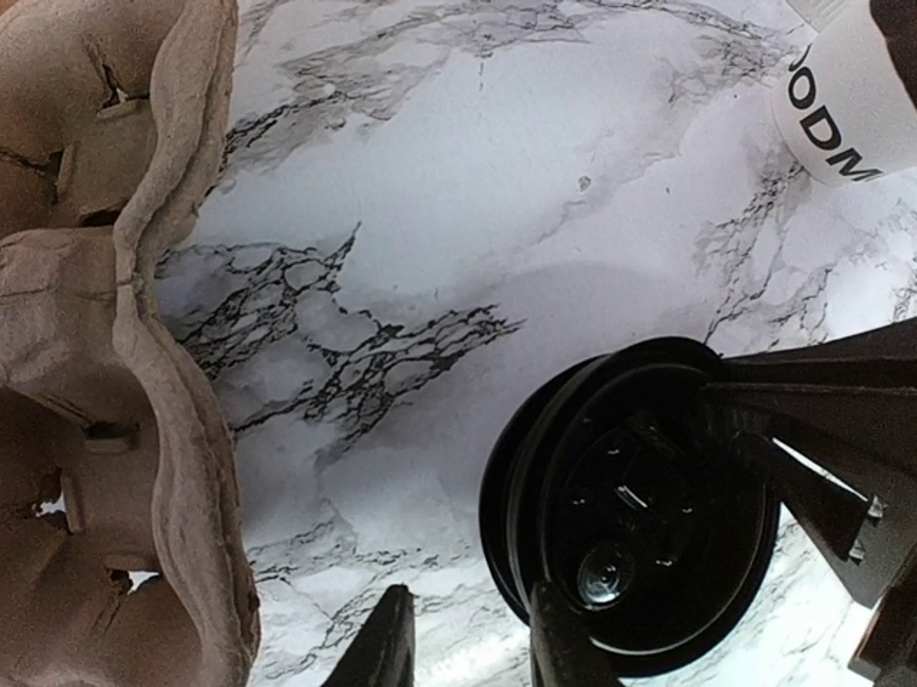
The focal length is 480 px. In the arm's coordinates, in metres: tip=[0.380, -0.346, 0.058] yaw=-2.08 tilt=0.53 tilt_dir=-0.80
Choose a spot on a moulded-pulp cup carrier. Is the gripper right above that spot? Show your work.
Moulded-pulp cup carrier: at (101, 358)
Where the gripper would land: (446, 539)
Offset right in the picture: about -0.083 m
Offset up in the picture: about 0.054 m
Picture right, in the arm's axes = (cos(yaw), sin(yaw)) = (cos(-2.08), sin(-2.08)) = (-0.487, -0.873)
Picture up, in the arm's axes = (-sin(yaw), cos(yaw)) = (0.873, -0.487)
Move = offset right * picture right + offset up * picture up = -0.083 * (-0.487, -0.873) + 0.054 * (0.873, -0.487) = (0.088, 0.046) m
Goal = tip + move = (0.380, -0.346) + (0.088, 0.046) = (0.468, -0.300) m
Length of the move = sqrt(0.088^2 + 0.046^2) = 0.099 m
Lined up (within 0.02 m)? 0.099 >= 0.02, so no
